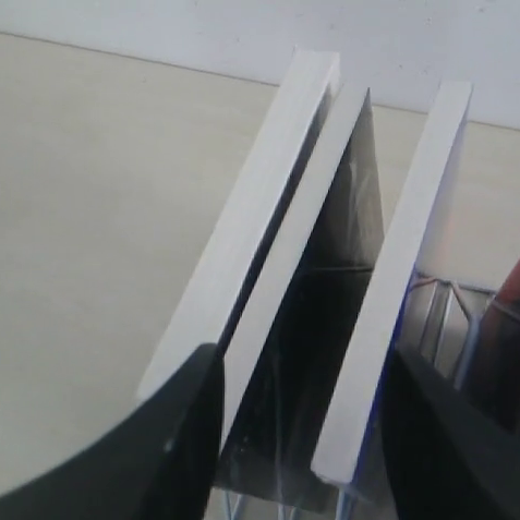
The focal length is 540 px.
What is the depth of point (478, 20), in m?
0.363
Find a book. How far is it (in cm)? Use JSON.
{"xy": [219, 286], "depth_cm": 16.6}
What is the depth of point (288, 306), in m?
0.169
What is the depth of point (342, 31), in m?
0.410
